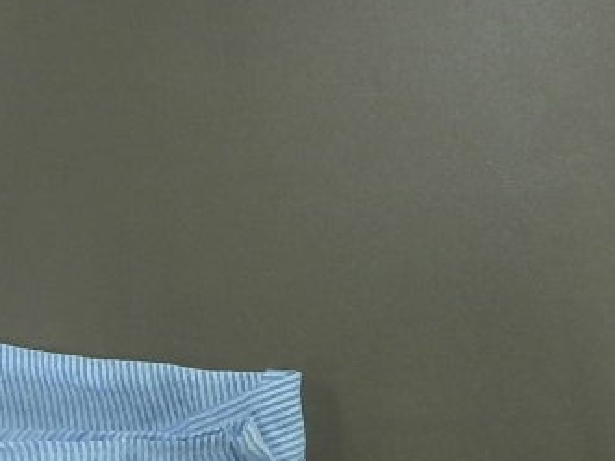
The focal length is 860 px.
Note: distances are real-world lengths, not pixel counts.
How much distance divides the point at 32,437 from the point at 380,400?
4.80 inches

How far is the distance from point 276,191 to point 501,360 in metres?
0.10

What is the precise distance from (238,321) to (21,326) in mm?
81

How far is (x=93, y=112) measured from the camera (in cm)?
33.5

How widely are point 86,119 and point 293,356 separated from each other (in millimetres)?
123

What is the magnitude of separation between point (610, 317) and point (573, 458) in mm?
50

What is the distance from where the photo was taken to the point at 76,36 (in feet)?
1.13

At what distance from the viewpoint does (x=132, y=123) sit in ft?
1.09

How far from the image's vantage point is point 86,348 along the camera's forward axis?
0.31 m

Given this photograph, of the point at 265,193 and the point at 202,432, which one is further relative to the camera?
the point at 265,193

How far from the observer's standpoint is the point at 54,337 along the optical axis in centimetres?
31.6

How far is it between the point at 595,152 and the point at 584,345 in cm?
7.1

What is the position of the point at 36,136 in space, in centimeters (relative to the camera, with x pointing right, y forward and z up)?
(-10.6, 33.5, 3.7)

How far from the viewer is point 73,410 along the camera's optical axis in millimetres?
308

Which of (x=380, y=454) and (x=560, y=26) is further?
(x=560, y=26)

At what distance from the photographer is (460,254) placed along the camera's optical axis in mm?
308

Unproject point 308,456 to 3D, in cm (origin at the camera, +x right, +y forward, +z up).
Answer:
(0.0, 29.7, -7.9)

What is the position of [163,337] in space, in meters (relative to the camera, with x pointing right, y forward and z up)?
(-0.052, 0.312, -0.039)

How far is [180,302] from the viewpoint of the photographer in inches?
12.38

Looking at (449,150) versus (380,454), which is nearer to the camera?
(380,454)

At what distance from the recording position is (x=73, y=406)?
30.8 cm
